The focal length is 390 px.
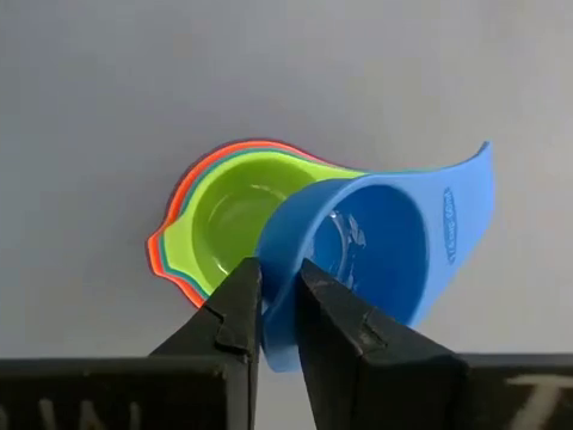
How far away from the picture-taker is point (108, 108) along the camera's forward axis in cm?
19.7

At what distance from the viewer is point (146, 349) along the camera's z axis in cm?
19.6

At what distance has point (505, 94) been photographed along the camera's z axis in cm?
26.4

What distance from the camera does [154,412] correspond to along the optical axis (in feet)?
0.114

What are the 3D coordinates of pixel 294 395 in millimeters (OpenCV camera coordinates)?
(4, 100, 215)

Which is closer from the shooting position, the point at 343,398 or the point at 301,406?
the point at 343,398

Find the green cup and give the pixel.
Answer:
(230, 221)

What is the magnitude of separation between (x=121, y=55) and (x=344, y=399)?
0.203 metres

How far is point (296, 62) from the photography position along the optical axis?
0.228 metres

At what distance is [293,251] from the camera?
3.75 inches

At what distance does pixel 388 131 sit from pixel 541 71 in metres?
0.120

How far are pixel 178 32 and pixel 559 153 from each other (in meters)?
0.253

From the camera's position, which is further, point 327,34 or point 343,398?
point 327,34

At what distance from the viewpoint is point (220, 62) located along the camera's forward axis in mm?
215

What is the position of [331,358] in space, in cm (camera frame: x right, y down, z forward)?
(0.8, 2.6, 7.2)

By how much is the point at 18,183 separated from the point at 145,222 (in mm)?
66

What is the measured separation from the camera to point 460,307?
0.246 meters

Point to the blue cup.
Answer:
[357, 258]

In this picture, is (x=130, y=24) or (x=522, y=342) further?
(x=522, y=342)
